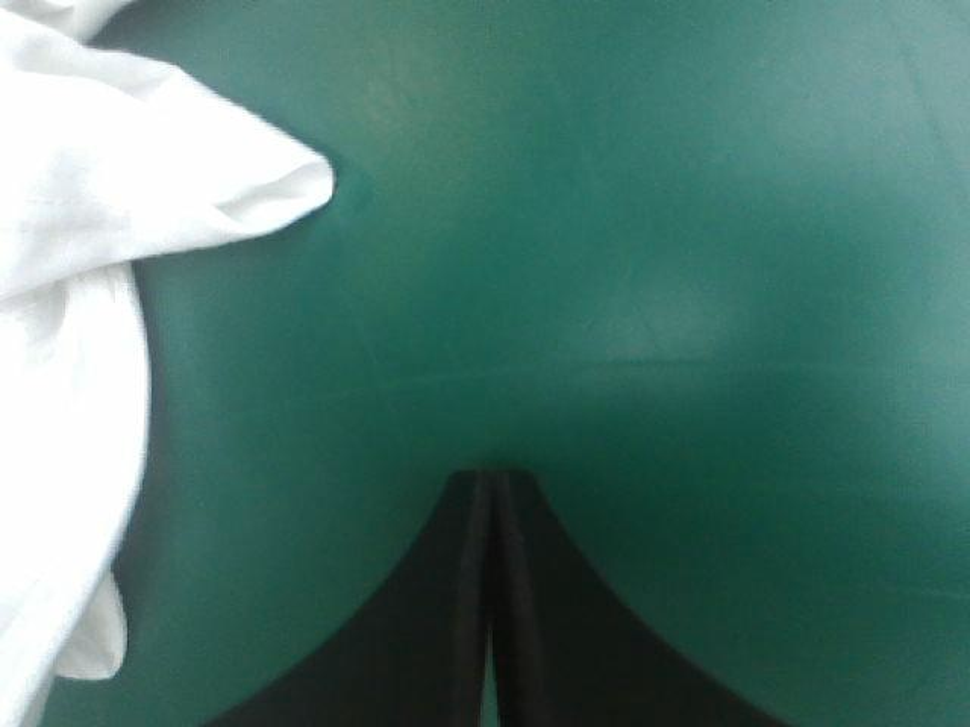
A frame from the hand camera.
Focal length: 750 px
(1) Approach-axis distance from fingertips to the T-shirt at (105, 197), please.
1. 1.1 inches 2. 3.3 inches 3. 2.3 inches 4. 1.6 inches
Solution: 1.
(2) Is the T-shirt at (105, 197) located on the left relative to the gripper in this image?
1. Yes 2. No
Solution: 1.
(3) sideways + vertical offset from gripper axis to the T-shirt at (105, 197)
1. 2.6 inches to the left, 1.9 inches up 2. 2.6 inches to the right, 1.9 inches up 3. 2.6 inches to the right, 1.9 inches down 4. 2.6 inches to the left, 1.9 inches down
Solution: 1.
